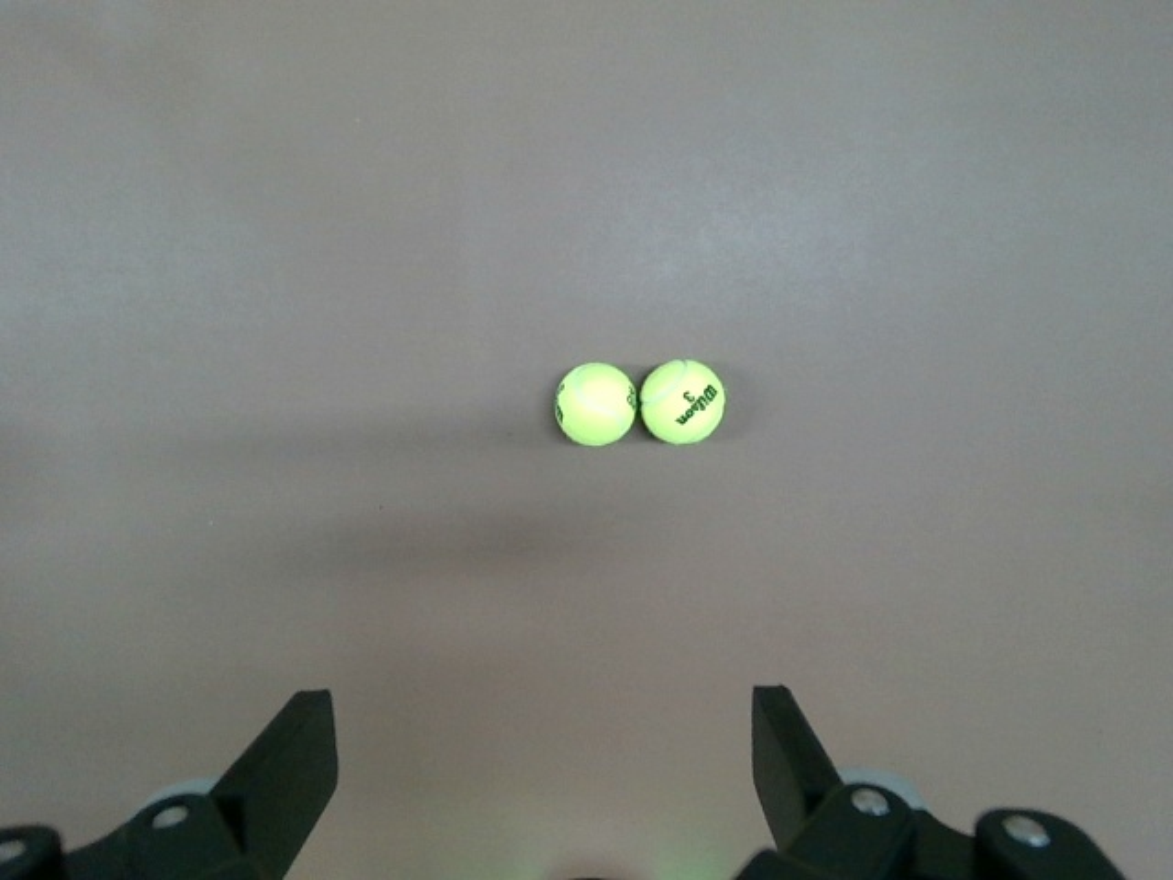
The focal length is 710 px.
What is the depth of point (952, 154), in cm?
57.3
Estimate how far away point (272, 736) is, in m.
0.130
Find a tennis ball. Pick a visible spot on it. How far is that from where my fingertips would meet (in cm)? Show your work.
Where the fingertips would meet: at (543, 701), depth ≈ 16.4 cm
Tennis ball: at (596, 395), depth ≈ 55.8 cm
Ahead = object depth - fingertip depth = 55.8 - 16.4 = 39.4 cm
Right of the fingertips ≈ 1.5 cm
Down from the fingertips ≈ -9.7 cm
Distance = sqrt(ahead^2 + right^2 + down^2) = sqrt(39.4^2 + 1.5^2 + (-9.7)^2) = 40.6 cm
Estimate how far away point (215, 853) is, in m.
0.095
